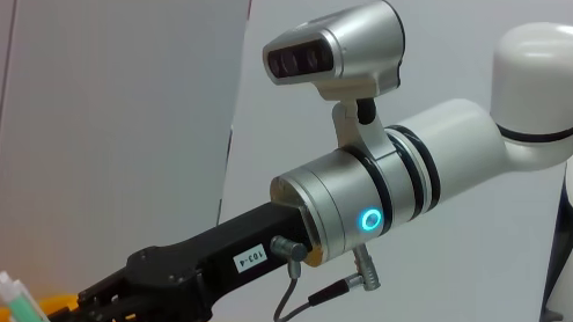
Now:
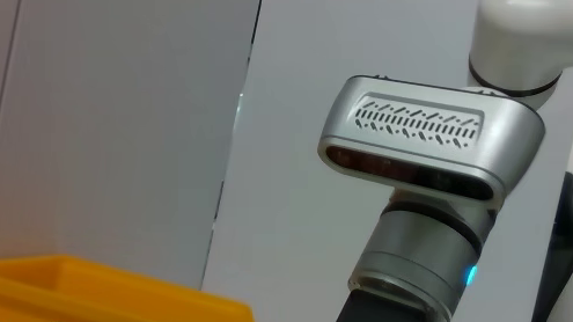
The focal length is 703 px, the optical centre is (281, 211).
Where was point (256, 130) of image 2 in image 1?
[251, 147]
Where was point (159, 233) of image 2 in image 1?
hidden
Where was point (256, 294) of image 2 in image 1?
[261, 312]
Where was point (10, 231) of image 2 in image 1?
[13, 276]
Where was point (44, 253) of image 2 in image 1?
[48, 294]
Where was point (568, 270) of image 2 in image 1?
[565, 254]
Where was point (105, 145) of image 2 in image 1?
[102, 179]
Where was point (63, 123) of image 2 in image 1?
[58, 162]
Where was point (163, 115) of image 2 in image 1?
[158, 141]
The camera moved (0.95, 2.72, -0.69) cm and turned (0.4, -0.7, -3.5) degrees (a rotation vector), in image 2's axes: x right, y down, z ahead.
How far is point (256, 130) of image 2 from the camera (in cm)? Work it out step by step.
Match in image 1: (251, 147)
Lens distortion: small
Corrected for the turn = (251, 147) rotated by (-0.4, 0.7, 3.5) degrees = (263, 151)
Parallax in y = 151 - 130 = 21 px
Pixels from centre = 151 - 211 = -60 px
Depth = (focal length * move down - pixels from centre * move ahead) / parallax = (703 * 2.72 - (-60) * (-0.69)) / 21 = (1912.16 - 41.4) / 21 = 1870.76 / 21 = 89.1 cm
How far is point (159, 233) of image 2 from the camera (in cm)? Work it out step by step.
Match in image 1: hidden, so can't triangulate
Depth ≈ 78.8 cm
